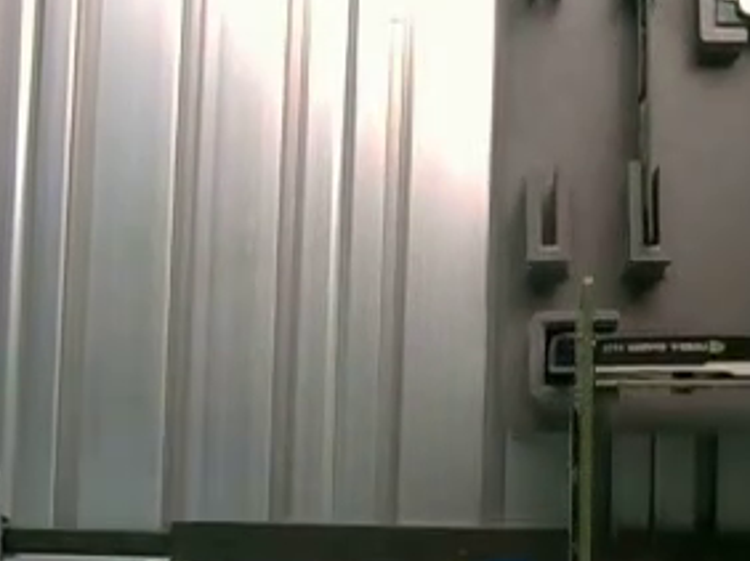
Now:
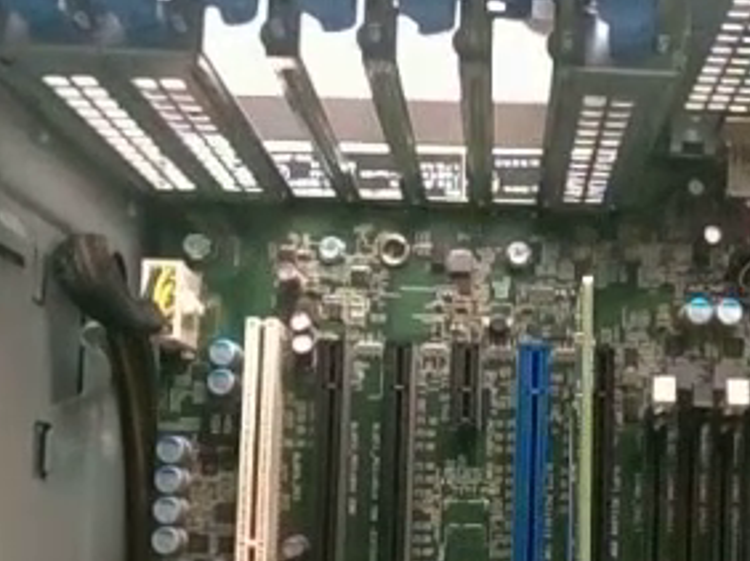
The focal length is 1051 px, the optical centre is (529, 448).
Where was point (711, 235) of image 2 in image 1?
out of view
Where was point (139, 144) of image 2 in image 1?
out of view
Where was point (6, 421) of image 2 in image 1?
out of view
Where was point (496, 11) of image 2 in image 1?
out of view
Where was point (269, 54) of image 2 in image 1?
out of view
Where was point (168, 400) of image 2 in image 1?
out of view
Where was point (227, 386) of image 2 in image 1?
out of view
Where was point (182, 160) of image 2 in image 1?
out of view
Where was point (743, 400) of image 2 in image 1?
out of view
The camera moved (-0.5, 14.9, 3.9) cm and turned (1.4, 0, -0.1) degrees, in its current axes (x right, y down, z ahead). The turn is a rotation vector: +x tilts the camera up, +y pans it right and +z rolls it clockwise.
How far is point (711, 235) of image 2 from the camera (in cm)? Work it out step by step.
Match in image 1: out of view, so can't triangulate
Estimated depth ≈ 31.8 cm
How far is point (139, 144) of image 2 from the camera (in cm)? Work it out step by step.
Match in image 1: out of view, so can't triangulate
Estimated depth ≈ 27.6 cm
